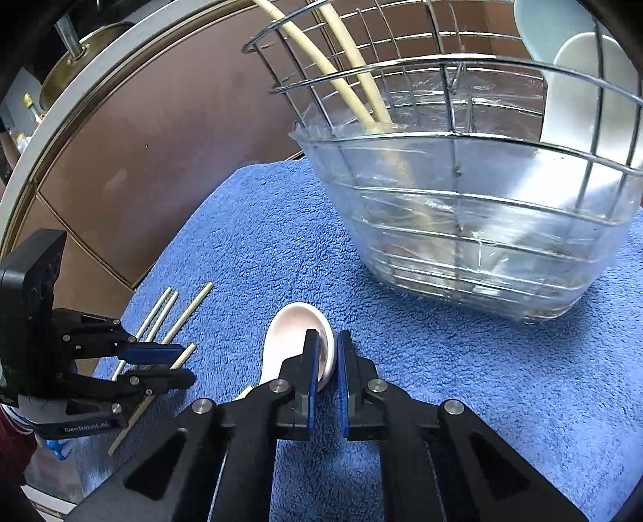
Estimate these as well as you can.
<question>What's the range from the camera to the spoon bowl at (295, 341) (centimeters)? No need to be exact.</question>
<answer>13 cm</answer>
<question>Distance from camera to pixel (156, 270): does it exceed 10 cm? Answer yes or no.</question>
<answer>yes</answer>
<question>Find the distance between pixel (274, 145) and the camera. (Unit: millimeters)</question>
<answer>361 mm</answer>
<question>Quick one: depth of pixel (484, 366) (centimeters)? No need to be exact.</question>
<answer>9 cm</answer>
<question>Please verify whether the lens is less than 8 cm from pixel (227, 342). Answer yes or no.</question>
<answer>no</answer>
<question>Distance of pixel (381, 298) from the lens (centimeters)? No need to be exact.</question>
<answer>13 cm</answer>
